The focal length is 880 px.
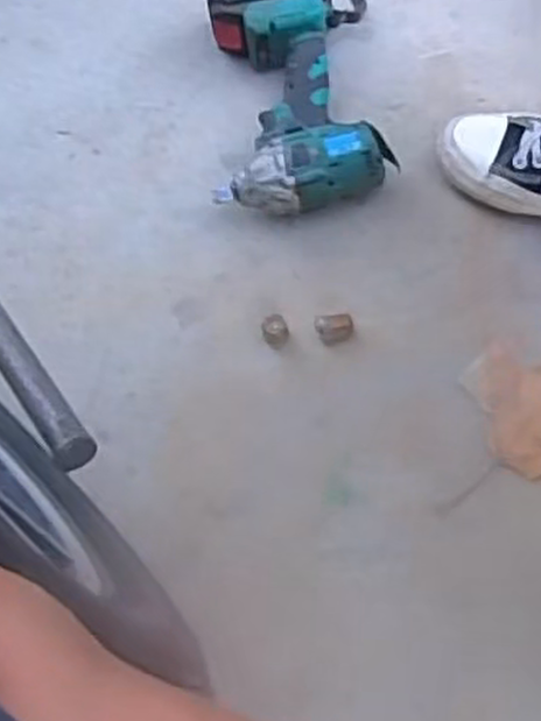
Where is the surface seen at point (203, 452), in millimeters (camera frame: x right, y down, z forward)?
(-52, 72, 701)

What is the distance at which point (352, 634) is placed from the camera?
25.14 inches

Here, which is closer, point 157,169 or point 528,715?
point 528,715

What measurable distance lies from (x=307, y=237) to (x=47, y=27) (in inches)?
13.55

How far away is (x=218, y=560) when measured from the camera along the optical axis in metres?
0.666

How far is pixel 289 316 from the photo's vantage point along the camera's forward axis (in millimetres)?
742

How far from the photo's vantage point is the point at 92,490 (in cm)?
68.8

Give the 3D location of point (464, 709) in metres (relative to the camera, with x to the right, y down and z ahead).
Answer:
(0.135, 0.242, 0.614)

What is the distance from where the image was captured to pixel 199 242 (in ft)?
2.545

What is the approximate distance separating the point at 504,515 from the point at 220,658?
0.232 metres

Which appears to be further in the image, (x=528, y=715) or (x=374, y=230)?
(x=374, y=230)

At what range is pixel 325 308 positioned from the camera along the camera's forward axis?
0.742 meters

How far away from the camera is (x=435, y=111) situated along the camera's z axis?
2.689 feet

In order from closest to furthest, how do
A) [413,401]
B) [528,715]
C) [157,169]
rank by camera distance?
[528,715], [413,401], [157,169]

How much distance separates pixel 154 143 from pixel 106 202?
0.072 meters

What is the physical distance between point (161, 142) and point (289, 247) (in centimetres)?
16.3

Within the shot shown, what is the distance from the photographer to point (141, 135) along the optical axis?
32.37 inches

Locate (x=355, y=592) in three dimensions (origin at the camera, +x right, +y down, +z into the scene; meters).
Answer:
(0.062, 0.170, 0.652)

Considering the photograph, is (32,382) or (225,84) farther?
(225,84)

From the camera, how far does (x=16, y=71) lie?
0.854 meters

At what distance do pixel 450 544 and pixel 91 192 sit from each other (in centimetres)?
43.7

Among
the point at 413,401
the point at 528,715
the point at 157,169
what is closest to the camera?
the point at 528,715

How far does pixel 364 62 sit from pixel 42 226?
1.106 feet
